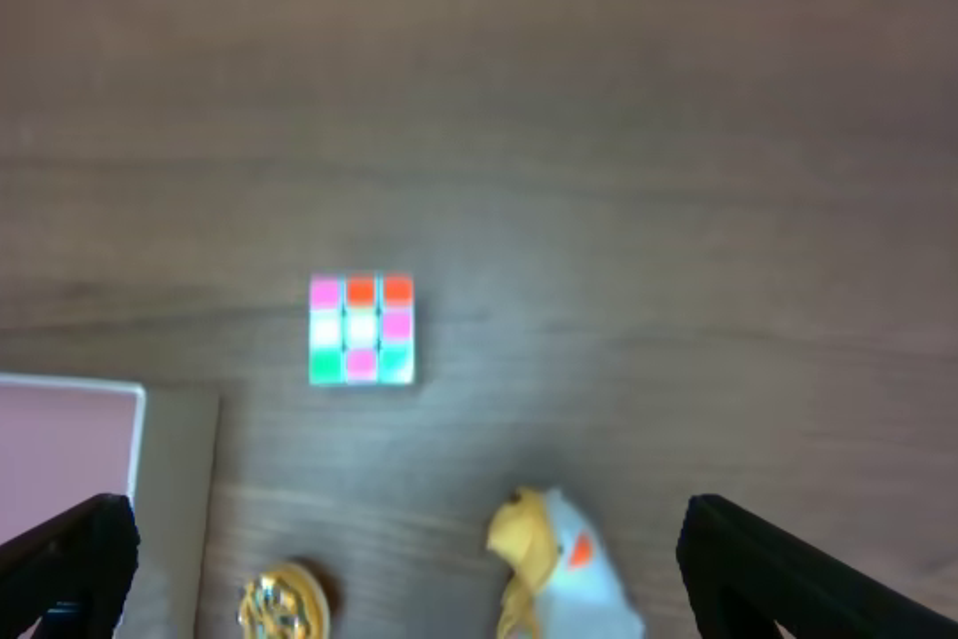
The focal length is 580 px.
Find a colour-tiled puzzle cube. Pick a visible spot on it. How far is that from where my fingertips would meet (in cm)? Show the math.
Where the fingertips would meet: at (398, 528), depth ≈ 9.5 cm
Colour-tiled puzzle cube: at (362, 309), depth ≈ 30.5 cm
Forward = object depth − fingertip depth = 30.5 − 9.5 = 21.0 cm
Right of the fingertips ≈ -1.9 cm
Down from the fingertips ≈ -3.9 cm
Total distance = √(forward² + right² + down²) = √(21.0² + (-1.9)² + (-3.9)²) = 21.4 cm
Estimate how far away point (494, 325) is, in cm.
35.2
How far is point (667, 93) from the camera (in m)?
0.368
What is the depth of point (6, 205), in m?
0.403
